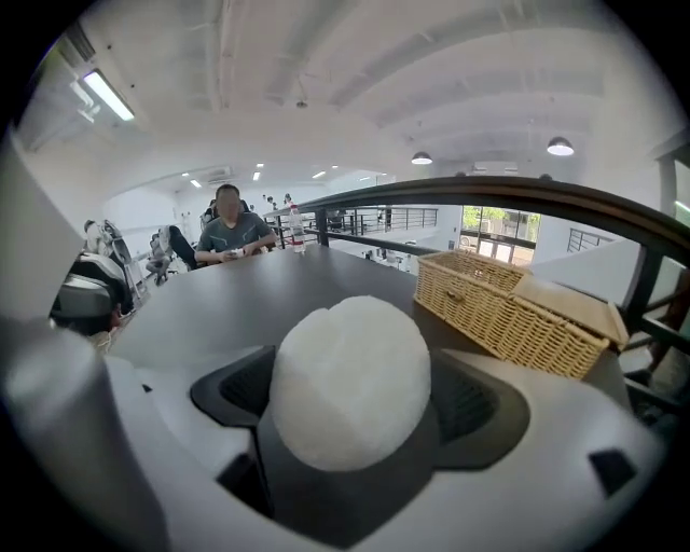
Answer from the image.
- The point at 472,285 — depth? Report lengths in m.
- 0.198 m
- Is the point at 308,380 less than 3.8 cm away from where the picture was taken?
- no
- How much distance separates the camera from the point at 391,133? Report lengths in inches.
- 162.6 in
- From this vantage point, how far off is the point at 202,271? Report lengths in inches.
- 23.5 in
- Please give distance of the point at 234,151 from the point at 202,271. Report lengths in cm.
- 376.7 cm
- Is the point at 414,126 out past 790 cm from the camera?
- no
